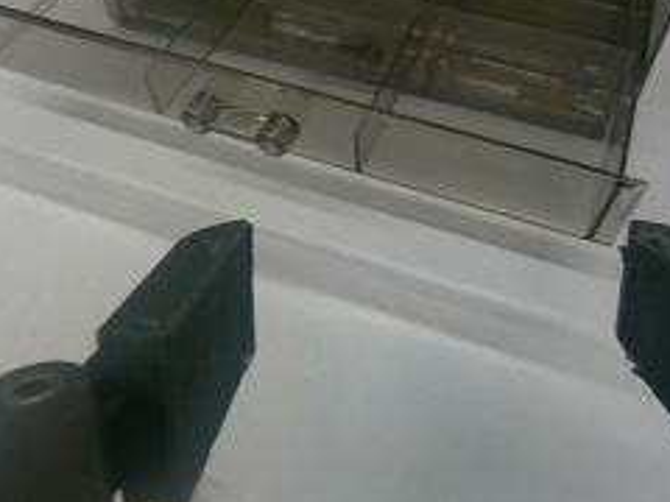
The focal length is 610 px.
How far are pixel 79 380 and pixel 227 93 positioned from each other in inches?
5.01

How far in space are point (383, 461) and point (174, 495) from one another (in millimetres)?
102

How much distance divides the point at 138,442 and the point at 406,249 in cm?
14.5

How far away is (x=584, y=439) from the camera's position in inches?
6.57

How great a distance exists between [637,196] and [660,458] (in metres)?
0.07

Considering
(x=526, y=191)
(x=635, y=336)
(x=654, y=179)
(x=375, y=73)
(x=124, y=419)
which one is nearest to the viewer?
(x=124, y=419)

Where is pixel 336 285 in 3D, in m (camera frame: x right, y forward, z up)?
(0.001, 0.200, -0.011)

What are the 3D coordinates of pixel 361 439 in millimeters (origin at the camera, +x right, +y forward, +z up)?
(8, 170, -52)

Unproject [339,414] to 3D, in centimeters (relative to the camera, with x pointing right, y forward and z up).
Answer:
(0.2, 17.4, -4.6)

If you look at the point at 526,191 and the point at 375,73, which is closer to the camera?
the point at 526,191

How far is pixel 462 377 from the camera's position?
17.9cm

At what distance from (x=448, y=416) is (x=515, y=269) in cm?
5.8

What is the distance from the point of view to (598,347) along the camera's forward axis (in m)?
0.18

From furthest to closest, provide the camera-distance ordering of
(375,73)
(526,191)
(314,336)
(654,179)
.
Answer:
1. (375,73)
2. (654,179)
3. (314,336)
4. (526,191)

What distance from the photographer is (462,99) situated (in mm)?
243

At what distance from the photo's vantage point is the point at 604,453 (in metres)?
0.16

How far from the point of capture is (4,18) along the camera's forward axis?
0.20 meters

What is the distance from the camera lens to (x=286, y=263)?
0.674 ft

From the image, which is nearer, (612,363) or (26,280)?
(612,363)

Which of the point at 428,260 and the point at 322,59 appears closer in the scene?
the point at 428,260

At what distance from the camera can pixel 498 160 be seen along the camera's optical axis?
6.21 inches

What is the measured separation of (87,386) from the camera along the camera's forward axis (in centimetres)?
6.8

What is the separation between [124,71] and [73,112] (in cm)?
7.1
